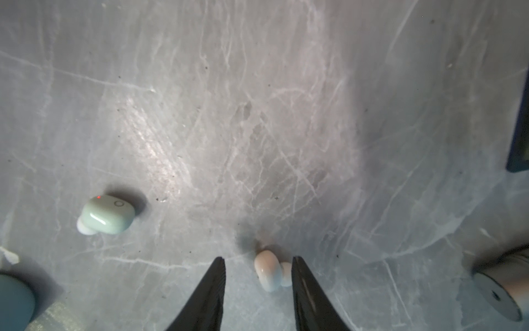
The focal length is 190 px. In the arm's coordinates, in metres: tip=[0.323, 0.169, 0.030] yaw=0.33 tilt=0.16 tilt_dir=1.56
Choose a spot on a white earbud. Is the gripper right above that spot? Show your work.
White earbud: pixel (267, 273)
Where the gripper would land: (254, 240)
Gap right in the image ≈ 0.007 m
Gap up in the image ≈ -0.011 m
Image right, in the arm's axes = (cos(yaw), sin(yaw)) = (cos(0.33), sin(0.33)) = (0.946, 0.324)
Image up, in the arm's axes = (-sin(yaw), cos(yaw)) = (-0.324, 0.946)
Move = gap right * image right + gap up * image up = 0.007 * (0.946, 0.324) + (-0.011) * (-0.324, 0.946) = (0.010, -0.008) m
Target = tip + move = (0.323, 0.169) + (0.010, -0.008) = (0.333, 0.161) m
Distance to move = sqrt(0.010^2 + (-0.008)^2) = 0.013 m
Lined up (within 0.02 m)? 0.013 < 0.02, so yes
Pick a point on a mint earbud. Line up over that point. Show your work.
Mint earbud: pixel (105, 215)
Where the gripper would land: (254, 240)
Gap right in the image ≈ -0.070 m
Gap up in the image ≈ 0.027 m
Image right, in the arm's axes = (cos(yaw), sin(yaw)) = (cos(0.33), sin(0.33)) = (0.946, 0.324)
Image up, in the arm's axes = (-sin(yaw), cos(yaw)) = (-0.324, 0.946)
Move = gap right * image right + gap up * image up = -0.070 * (0.946, 0.324) + 0.027 * (-0.324, 0.946) = (-0.075, 0.003) m
Target = tip + move = (0.323, 0.169) + (-0.075, 0.003) = (0.248, 0.172) m
Distance to move = sqrt((-0.075)^2 + 0.003^2) = 0.075 m
Lined up before the move (within 0.02 m)? 0.075 >= 0.02, so no
